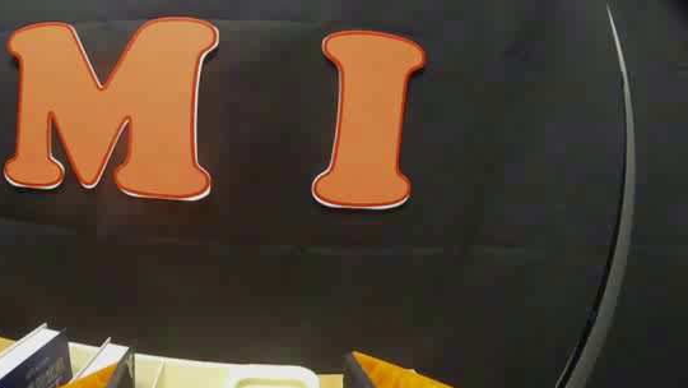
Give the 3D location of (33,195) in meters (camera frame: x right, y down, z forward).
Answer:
(-0.508, 0.007, 0.536)

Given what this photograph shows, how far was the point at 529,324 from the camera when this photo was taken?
29.74 inches

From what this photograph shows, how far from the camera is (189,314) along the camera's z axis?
634 millimetres

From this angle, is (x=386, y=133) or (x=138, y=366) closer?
(x=138, y=366)

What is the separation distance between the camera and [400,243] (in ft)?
2.20

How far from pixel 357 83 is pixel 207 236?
35.5cm

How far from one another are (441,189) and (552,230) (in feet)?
0.90

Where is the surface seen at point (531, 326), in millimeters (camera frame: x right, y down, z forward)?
(414, 301, 757)

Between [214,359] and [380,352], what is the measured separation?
30.4 cm

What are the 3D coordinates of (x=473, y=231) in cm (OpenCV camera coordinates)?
(23.1, 7.3, 69.5)

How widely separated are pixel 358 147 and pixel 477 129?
21.4 cm

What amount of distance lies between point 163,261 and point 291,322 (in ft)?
0.81

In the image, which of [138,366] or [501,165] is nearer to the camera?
[138,366]

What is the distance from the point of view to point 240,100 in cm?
57.0

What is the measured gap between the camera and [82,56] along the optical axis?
1.654ft

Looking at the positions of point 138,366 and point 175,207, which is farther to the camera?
point 175,207

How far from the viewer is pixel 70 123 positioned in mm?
521

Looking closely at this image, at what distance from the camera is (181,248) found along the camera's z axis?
60.3cm

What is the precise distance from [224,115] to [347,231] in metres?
0.28

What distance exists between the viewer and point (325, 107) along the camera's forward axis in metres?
0.60

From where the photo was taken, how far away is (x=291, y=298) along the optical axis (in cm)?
65.7
